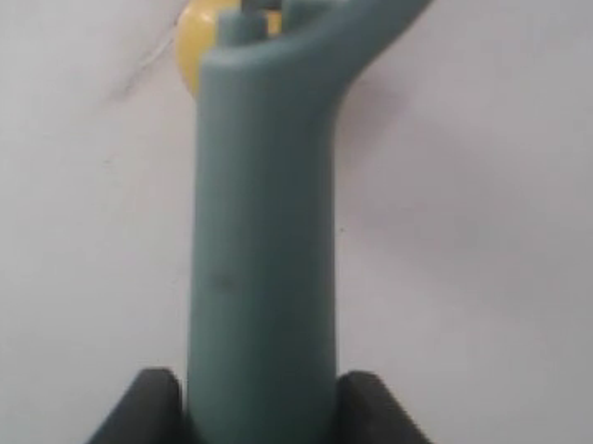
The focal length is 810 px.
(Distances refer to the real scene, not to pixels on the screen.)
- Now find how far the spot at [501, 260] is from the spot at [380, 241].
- approx. 4.8 centimetres
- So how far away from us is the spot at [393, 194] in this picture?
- approx. 33.2 centimetres
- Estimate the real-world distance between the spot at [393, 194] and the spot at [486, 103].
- approx. 5.2 centimetres
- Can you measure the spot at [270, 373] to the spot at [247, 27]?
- approx. 4.3 centimetres
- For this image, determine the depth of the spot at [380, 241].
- approx. 33.1 centimetres
